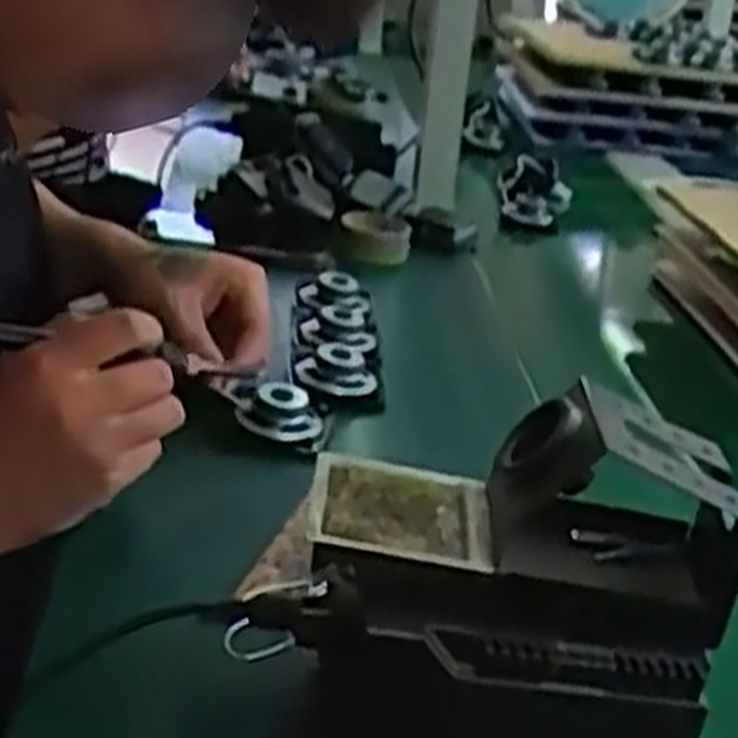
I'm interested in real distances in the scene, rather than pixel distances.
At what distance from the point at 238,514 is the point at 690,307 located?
460mm

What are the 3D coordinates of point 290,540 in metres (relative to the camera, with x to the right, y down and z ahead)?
(-0.041, 0.091, 0.624)

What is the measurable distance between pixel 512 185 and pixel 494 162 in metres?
0.247

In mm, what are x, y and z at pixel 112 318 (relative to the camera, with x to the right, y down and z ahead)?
(-131, -26, 617)

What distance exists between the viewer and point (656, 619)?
442 millimetres

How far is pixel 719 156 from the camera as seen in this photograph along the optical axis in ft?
5.158

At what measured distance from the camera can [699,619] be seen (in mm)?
440

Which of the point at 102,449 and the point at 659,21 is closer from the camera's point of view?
the point at 102,449

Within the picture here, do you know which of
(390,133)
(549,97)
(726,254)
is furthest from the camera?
(549,97)

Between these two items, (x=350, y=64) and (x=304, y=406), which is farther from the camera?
(x=350, y=64)

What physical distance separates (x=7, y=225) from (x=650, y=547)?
0.451m

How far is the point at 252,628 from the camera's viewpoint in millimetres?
541

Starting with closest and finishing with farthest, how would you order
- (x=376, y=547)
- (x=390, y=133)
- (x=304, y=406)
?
1. (x=376, y=547)
2. (x=304, y=406)
3. (x=390, y=133)

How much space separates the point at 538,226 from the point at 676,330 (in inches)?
8.90

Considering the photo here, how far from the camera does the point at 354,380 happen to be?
817 mm

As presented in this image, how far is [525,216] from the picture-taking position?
124.2 cm

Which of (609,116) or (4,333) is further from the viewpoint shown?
(609,116)

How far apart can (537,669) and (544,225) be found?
0.882 meters

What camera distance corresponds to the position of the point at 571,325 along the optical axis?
1.650m

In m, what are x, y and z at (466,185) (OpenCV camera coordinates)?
(0.129, -0.241, 1.574)

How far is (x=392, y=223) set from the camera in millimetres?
1094

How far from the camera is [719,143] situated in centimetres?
157.0

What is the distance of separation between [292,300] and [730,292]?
1.124 feet
